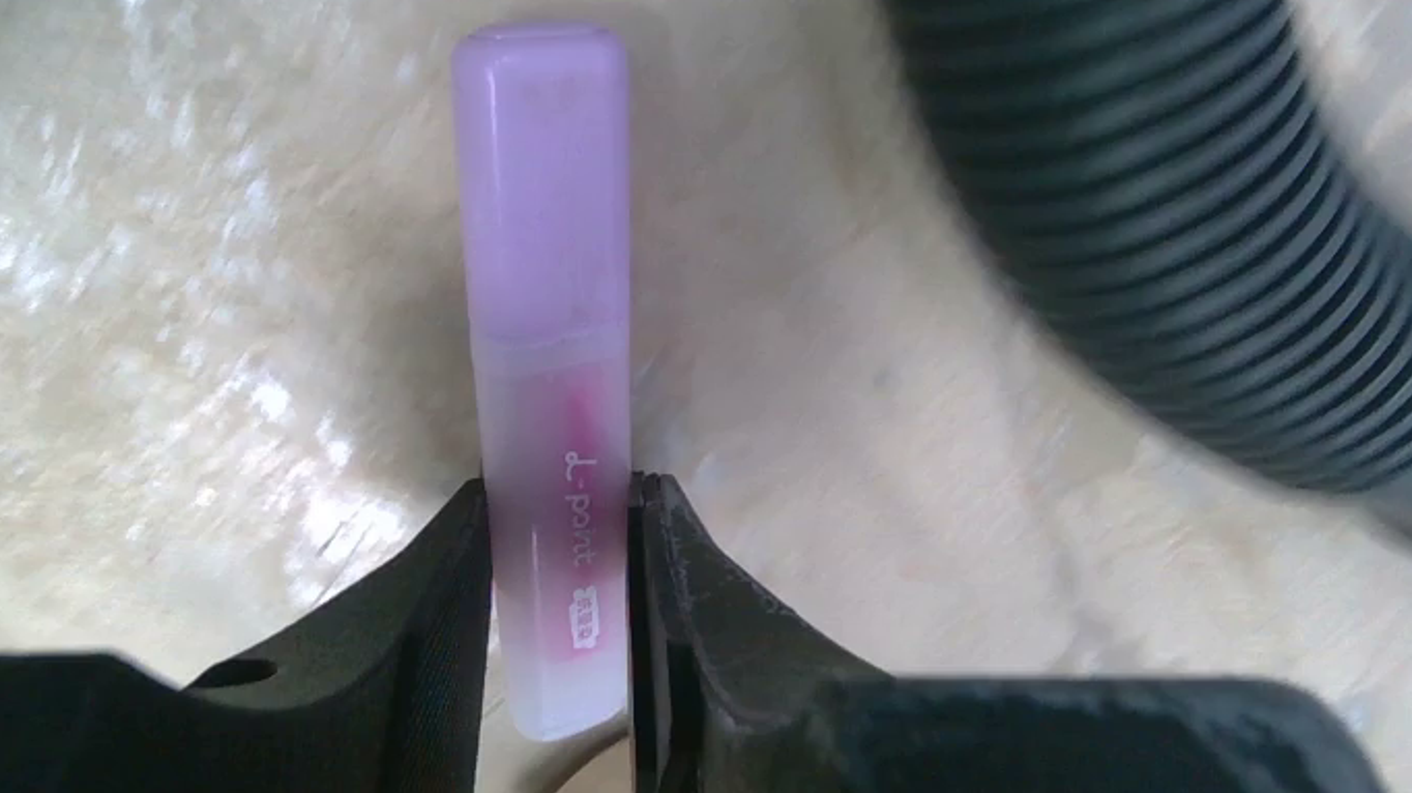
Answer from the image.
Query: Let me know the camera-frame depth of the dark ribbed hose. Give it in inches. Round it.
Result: Somewhere near 4 in.
